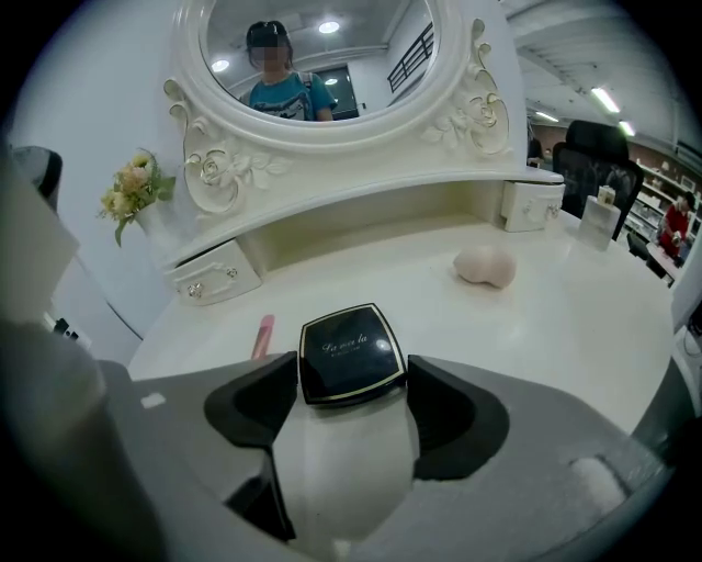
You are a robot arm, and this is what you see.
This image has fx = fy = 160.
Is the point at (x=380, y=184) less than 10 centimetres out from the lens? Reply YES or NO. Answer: NO
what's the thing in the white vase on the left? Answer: a bunch of flowers
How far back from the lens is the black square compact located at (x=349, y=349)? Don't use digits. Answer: ten centimetres
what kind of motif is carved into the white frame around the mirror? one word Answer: floral
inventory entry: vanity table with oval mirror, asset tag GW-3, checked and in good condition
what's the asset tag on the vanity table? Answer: the vanity table's asset tag is GW-3.
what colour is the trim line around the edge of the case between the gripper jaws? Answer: gold
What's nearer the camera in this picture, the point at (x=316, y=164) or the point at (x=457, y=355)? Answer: the point at (x=457, y=355)
